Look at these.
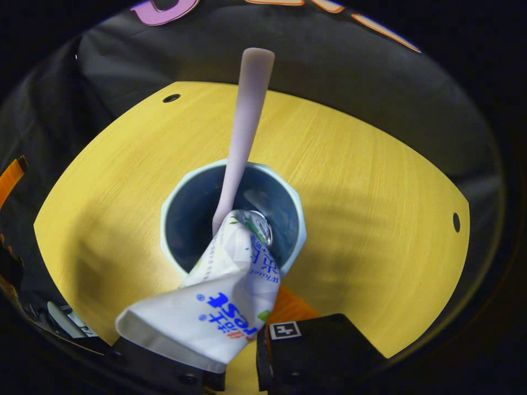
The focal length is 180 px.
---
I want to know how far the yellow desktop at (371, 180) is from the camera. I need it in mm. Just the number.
282

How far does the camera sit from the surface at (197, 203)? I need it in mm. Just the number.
124

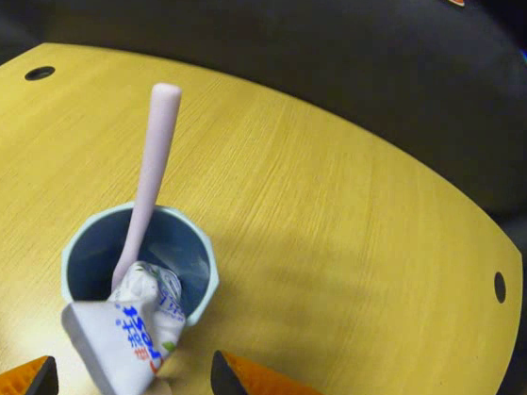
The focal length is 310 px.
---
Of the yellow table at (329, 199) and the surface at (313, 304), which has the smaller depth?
surface at (313, 304)

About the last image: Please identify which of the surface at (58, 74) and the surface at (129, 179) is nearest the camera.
surface at (129, 179)

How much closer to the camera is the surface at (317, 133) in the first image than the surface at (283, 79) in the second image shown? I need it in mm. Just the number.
143

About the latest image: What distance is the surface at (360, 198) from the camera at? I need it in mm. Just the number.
416

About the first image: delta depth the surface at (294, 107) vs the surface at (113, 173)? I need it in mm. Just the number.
116

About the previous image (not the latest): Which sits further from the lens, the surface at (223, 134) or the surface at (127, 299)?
surface at (223, 134)

